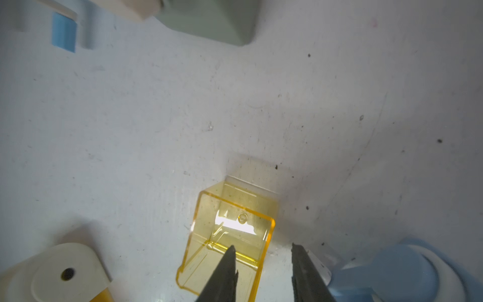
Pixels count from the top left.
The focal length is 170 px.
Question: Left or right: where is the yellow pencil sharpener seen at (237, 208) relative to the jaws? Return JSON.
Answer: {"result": "left"}

